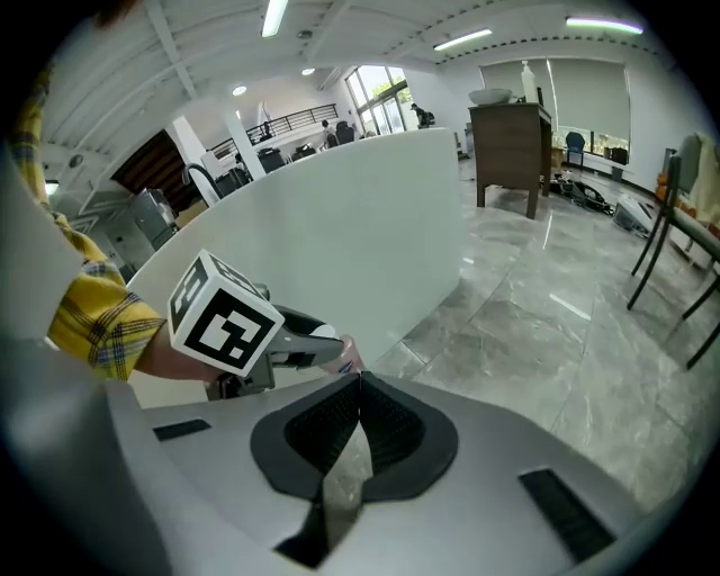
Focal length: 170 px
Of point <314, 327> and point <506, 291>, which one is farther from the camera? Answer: Point <506, 291>.
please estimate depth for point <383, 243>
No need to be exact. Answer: 349 mm.
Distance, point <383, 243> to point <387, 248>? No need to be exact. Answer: 17 mm.
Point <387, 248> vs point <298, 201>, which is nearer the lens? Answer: Point <298, 201>.
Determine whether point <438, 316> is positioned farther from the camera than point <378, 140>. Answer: Yes.
